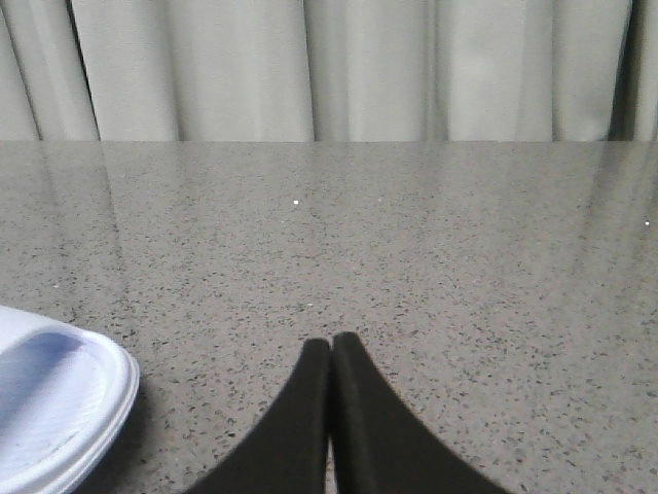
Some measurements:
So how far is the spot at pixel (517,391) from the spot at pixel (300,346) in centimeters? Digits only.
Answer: 10.4
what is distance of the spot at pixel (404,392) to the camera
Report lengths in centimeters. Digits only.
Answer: 22.6
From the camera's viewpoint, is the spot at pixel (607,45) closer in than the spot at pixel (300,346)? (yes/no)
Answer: no
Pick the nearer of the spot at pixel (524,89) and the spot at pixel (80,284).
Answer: spot at pixel (80,284)
